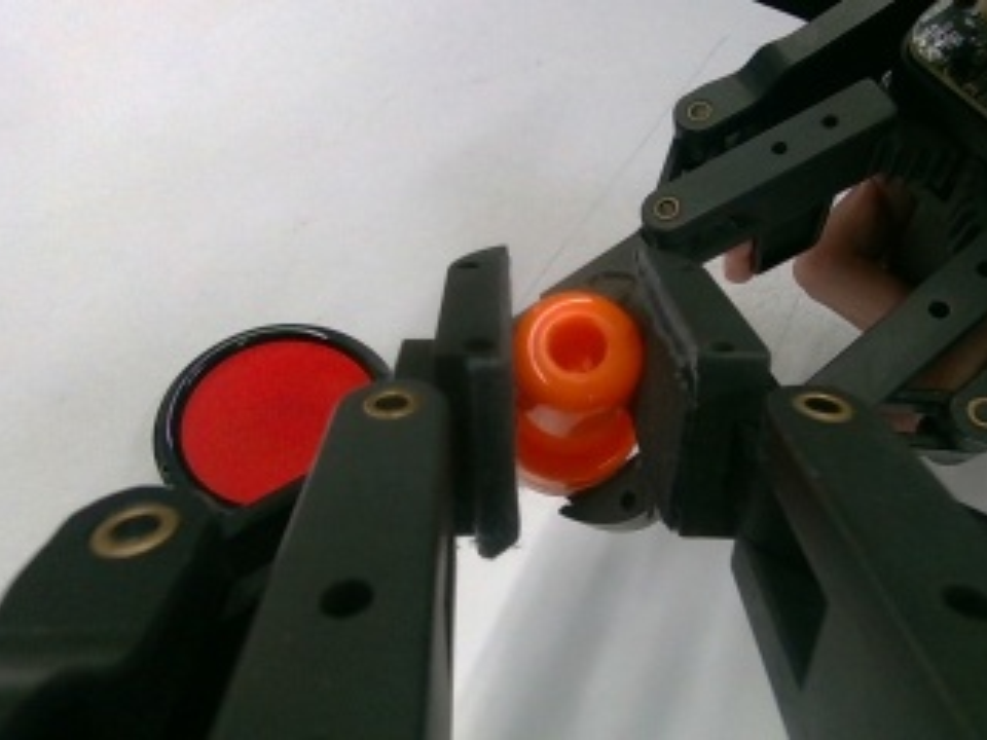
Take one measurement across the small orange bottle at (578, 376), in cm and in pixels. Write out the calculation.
True span ≈ 3.1 cm
Opposite edges: (578, 294), (578, 488)
Span in pixels = 488 − 294 = 194 px
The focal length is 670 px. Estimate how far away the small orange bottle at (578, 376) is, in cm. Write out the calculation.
Depth = focal length × true span ÷ span in pixels = 670 × 3.1 ÷ 194 = 10.7 cm
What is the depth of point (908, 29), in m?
0.126
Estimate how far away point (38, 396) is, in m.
0.195
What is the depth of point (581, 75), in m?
0.342
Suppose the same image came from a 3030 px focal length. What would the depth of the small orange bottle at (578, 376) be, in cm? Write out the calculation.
Depth = focal length × true span ÷ span in pixels = 3030 × 3.1 ÷ 194 = 48.4 cm
